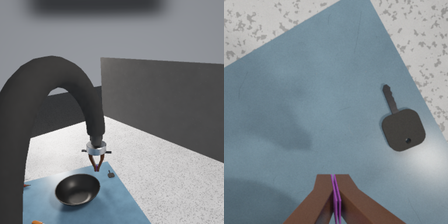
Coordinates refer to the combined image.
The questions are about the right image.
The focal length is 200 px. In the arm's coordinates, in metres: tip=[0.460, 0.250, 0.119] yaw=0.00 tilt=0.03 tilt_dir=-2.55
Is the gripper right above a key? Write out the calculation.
Key: at (401, 125)
Spot straight below the gripper: (329, 160)
Error right in the picture ≈ 0.052 m
Error up in the picture ≈ 0.026 m
Picture right, in the arm's axes = (cos(yaw), sin(yaw)) = (cos(0.00), sin(0.00)) = (1.000, 0.000)
Picture up, in the arm's axes = (-sin(yaw), cos(yaw)) = (0.000, 1.000)
Move = error right × picture right + error up × picture up = 0.052 × (1.000, 0.000) + 0.026 × (0.000, 1.000) = (0.052, 0.026) m
Goal = tip + move = (0.460, 0.250) + (0.052, 0.026) = (0.512, 0.276) m
Distance to move = √(0.052² + 0.026²) = 0.058 m
Lined up (within 0.02 m)? 0.058 ≥ 0.02, so no
